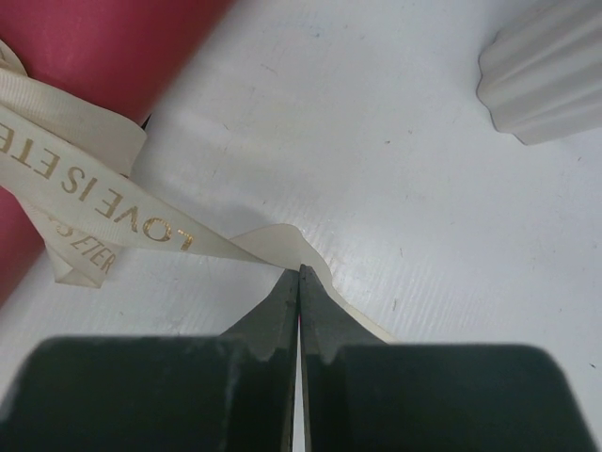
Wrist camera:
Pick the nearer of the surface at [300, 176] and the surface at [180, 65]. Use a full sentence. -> Between the surface at [300, 176] and the surface at [180, 65], the one more in the foreground is the surface at [180, 65].
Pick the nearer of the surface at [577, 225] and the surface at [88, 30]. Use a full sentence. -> Between the surface at [577, 225] and the surface at [88, 30], the one more in the foreground is the surface at [88, 30].
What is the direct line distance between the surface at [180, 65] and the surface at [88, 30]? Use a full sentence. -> The segment joining the surface at [180, 65] and the surface at [88, 30] has a length of 0.044 m.
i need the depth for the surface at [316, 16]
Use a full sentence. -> The camera depth at the surface at [316, 16] is 0.219 m.
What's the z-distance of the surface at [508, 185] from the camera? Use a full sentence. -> In this image, the depth of the surface at [508, 185] is roughly 0.240 m.
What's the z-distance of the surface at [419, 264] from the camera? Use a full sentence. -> The camera sees the surface at [419, 264] at a depth of 0.230 m.
